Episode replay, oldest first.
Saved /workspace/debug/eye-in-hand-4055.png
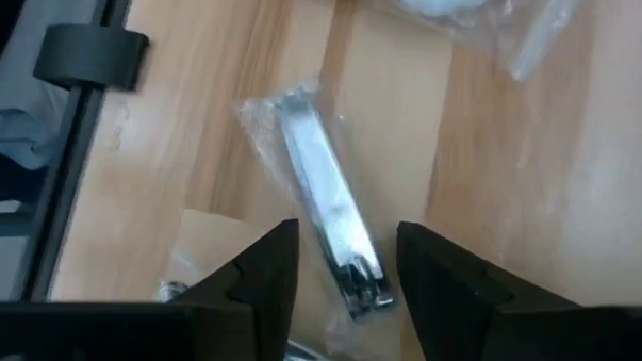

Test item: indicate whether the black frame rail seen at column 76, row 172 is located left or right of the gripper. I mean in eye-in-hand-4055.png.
My answer: left.
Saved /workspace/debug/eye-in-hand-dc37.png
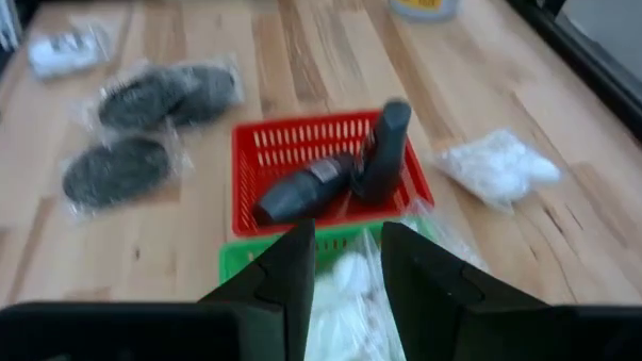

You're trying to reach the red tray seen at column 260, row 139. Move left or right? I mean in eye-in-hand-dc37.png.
Left, no doubt.
